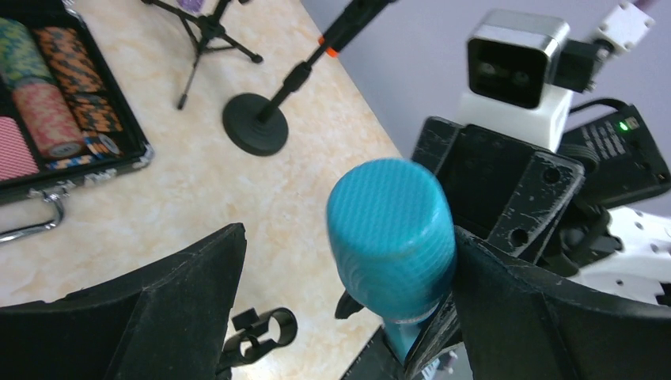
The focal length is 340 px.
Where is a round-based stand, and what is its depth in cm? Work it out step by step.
Position in the image: (259, 138)
Endpoints: (229, 101), (280, 148)
Size in the image = sqrt((280 - 229)**2 + (148 - 101)**2) = 69 px
Actual size ~ 10.5 cm
Distance = focal length * actual size / size in the image = 340 * 10.5 / 69 = 51.7 cm
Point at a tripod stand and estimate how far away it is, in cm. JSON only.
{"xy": [213, 31], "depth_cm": 48.8}
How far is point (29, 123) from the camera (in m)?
0.332
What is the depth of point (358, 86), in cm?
80.1
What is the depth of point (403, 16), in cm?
72.2
